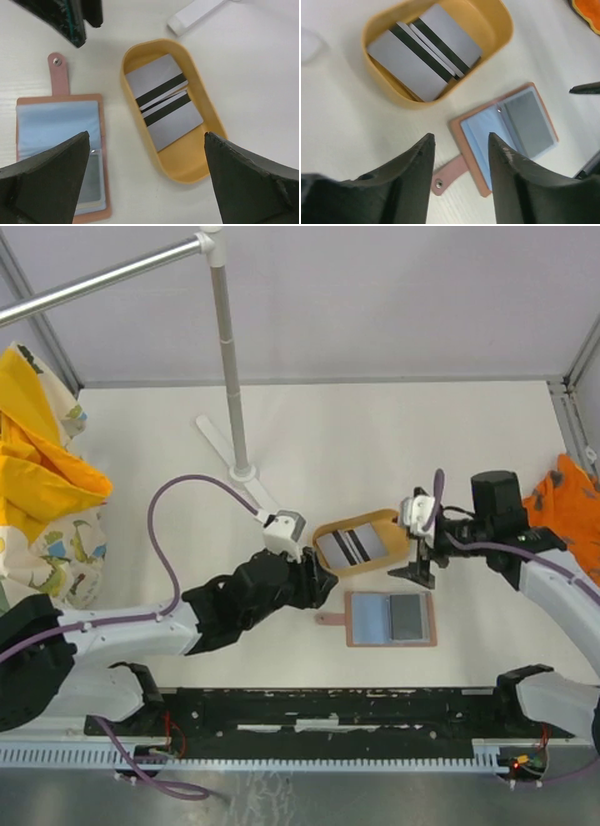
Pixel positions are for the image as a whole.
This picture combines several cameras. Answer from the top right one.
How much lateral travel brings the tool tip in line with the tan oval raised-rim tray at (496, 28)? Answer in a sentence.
The lateral move that lines the hand up with the tan oval raised-rim tray at (496, 28) is 5.1 cm right.

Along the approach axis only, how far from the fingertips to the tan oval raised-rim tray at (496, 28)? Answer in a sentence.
The tan oval raised-rim tray at (496, 28) lies ahead of the gripper tips, along the gripper axis, by 19.9 cm.

